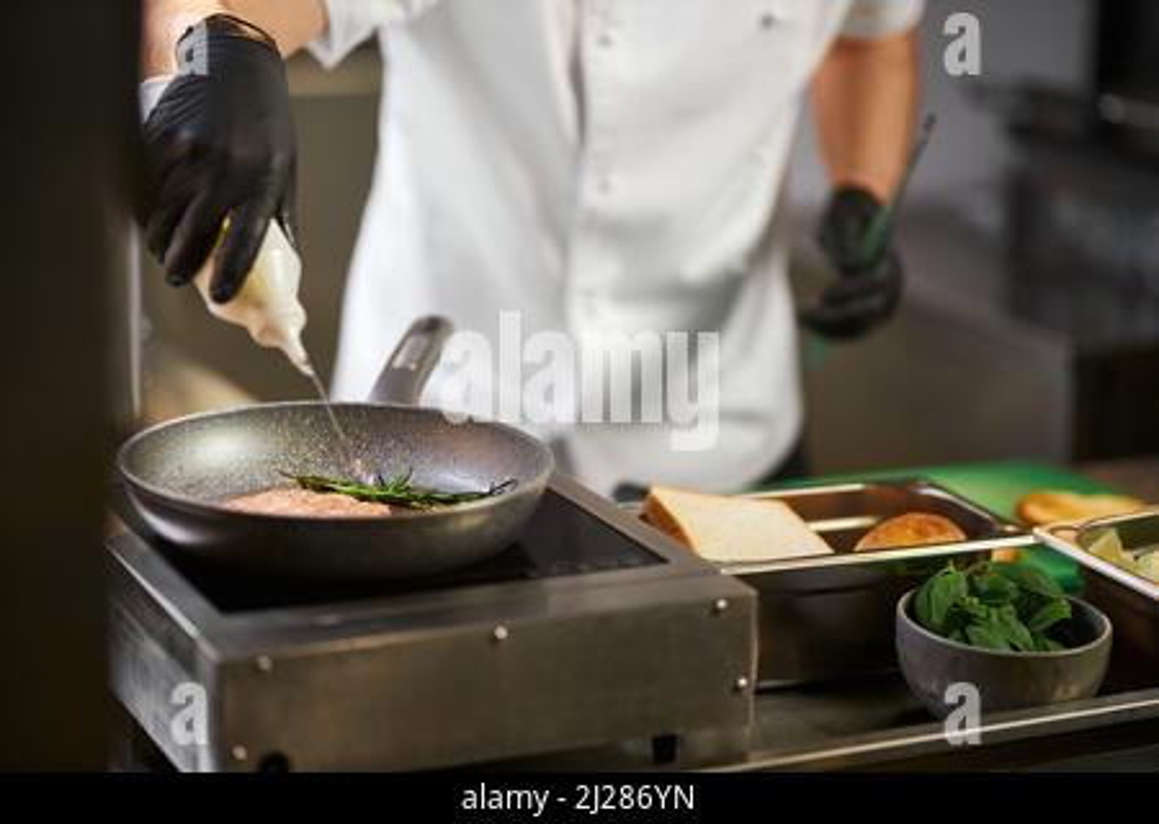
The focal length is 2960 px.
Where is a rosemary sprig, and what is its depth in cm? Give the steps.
Position in the image: (397, 490)
Edges: (284, 472), (508, 490)
Size in pixels = sqrt((508 - 284)^2 + (490 - 472)^2) = 225 px
Physical size: about 13.9 cm
Distance from the camera = focal length * physical size / size in pixels = 2960 * 13.9 / 225 = 182.9 cm
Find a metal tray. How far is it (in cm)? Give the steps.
Position in the image: (856, 583)
Edges: (758, 660), (961, 498)
Size in pixels = sqrt((961 - 758)^2 + (660 - 498)^2) = 260 px
Physical size: about 16.9 cm
Distance from the camera = focal length * physical size / size in pixels = 2960 * 16.9 / 260 = 192.4 cm
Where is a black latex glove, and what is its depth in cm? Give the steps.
Position in the image: (220, 153)
Edges: (212, 297), (235, 19)
Size in pixels = sqrt((235 - 212)^2 + (297 - 19)^2) = 279 px
Physical size: about 16.9 cm
Distance from the camera = focal length * physical size / size in pixels = 2960 * 16.9 / 279 = 179.3 cm
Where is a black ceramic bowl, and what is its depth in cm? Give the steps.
Position in the image: (1003, 668)
Edges: (900, 663), (1106, 663)
Size in pixels = 1106 - 900 = 206 px
Physical size: about 12.8 cm
Distance from the camera = focal length * physical size / size in pixels = 2960 * 12.8 / 206 = 183.9 cm
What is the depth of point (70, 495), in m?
1.533
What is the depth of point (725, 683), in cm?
173.7
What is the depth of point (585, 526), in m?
1.839
